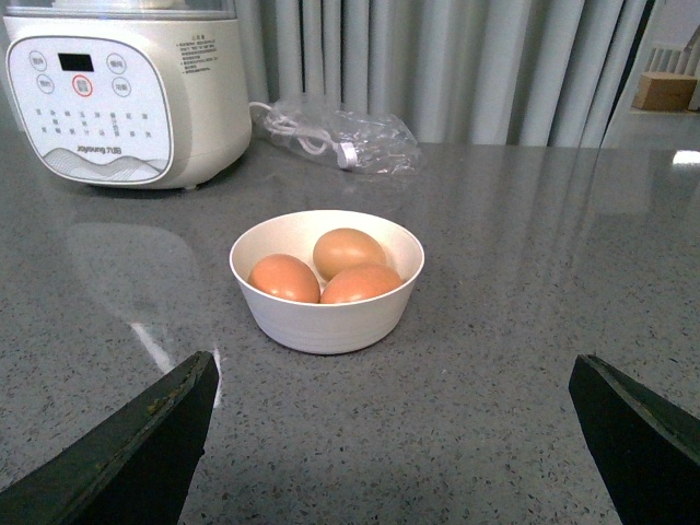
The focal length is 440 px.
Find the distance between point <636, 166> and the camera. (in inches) Point <636, 166> sits about 22.9 in away.
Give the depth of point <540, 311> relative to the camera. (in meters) It's about 0.297 m away.
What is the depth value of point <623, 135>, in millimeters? Around 702 mm.
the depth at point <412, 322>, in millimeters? 285 mm, roughly.
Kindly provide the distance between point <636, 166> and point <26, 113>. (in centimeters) Around 71.2 cm, point to point.
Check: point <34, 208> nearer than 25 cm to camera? nope
